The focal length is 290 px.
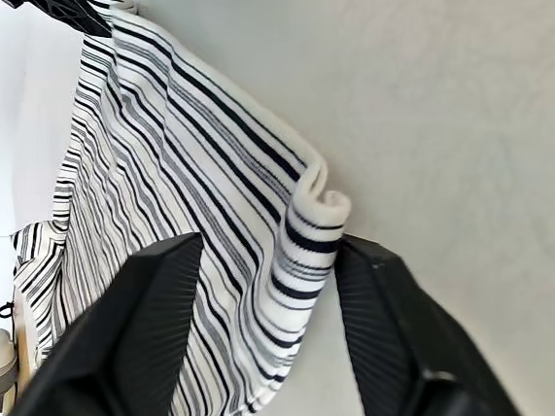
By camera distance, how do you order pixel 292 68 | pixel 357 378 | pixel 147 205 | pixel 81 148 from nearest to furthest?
pixel 357 378, pixel 292 68, pixel 147 205, pixel 81 148

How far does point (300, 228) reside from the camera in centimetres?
8.6

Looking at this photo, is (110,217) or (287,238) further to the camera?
(110,217)

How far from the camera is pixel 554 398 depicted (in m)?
0.068

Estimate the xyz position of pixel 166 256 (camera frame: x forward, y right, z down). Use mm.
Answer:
(73, -28, 12)

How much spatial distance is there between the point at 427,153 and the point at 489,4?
0.037 metres

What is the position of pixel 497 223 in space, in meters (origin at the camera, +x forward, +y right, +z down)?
(0.075, 0.056, 0.004)

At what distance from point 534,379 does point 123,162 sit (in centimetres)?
24.4

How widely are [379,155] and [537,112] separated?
0.037 meters

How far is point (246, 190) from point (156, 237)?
89mm

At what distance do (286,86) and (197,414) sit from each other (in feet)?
0.533

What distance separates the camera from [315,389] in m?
0.108

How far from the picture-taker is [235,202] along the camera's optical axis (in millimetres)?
127

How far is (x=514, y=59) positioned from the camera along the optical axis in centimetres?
7.2

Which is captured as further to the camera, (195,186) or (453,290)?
(195,186)

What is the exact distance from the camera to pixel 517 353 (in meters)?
0.073

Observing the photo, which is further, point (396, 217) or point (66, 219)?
point (66, 219)

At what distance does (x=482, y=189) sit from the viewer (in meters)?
0.077

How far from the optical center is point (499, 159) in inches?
2.95

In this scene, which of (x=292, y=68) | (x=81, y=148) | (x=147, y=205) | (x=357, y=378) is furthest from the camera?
(x=81, y=148)

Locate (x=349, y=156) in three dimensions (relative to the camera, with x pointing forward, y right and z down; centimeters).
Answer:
(9.7, 2.3, -1.6)

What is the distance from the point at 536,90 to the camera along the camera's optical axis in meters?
0.070

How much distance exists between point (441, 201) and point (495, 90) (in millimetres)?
29
